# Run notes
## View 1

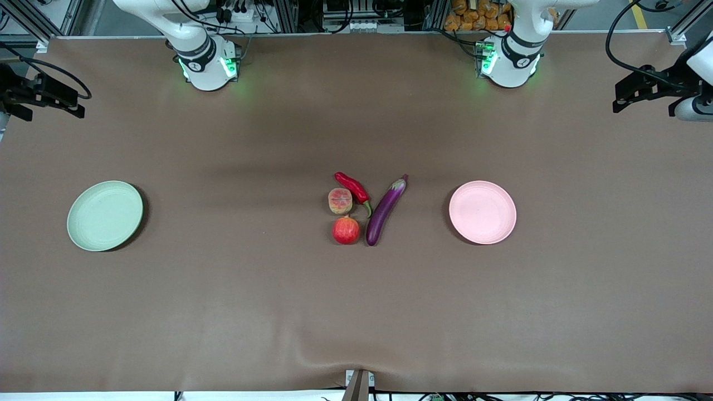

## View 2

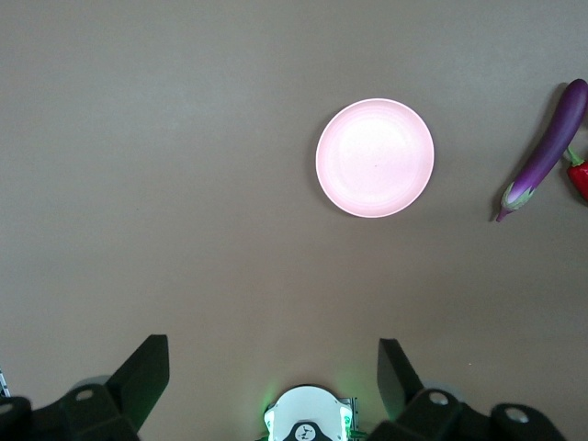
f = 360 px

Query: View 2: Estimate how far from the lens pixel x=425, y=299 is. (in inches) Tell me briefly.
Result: Approximately 27.3 in.
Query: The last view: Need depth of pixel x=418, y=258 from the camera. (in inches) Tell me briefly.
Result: I'd estimate 26.4 in.
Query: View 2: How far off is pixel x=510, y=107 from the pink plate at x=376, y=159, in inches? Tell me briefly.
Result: About 9.4 in apart.
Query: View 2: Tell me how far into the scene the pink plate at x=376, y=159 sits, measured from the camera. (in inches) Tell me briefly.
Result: The pink plate at x=376, y=159 sits about 24.3 in away.
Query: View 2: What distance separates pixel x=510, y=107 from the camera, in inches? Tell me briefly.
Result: About 23.5 in.
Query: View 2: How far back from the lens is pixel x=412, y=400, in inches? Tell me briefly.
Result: Approximately 4.3 in.
